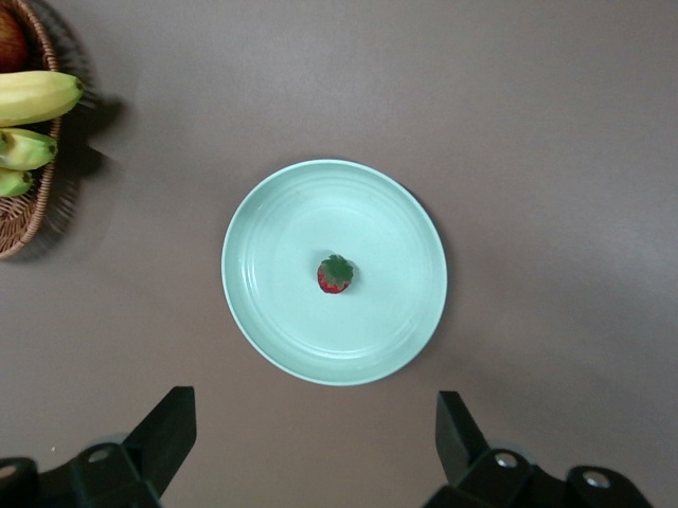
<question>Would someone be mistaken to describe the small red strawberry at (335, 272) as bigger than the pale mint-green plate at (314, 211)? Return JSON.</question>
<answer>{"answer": "yes"}</answer>
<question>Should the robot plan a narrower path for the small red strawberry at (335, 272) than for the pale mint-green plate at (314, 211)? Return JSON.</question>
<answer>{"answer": "yes"}</answer>
